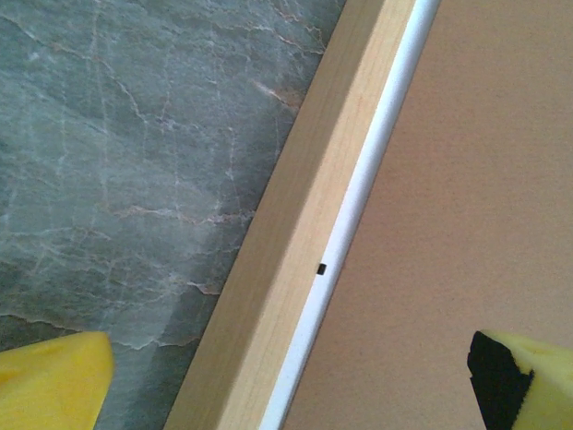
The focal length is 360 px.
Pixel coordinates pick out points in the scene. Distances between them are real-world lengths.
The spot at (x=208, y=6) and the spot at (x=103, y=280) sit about 9.5 centimeters from each other.
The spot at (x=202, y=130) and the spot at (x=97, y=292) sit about 6.1 centimeters from each other.
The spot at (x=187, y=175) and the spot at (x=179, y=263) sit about 3.0 centimeters from each other.
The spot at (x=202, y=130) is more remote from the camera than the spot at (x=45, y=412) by 5.3 centimeters.
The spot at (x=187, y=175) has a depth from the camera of 12.2 centimeters.
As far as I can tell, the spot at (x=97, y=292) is 10.5 centimeters from the camera.
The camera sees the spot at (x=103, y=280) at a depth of 10.6 centimeters.
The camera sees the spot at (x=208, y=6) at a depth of 12.2 centimeters.
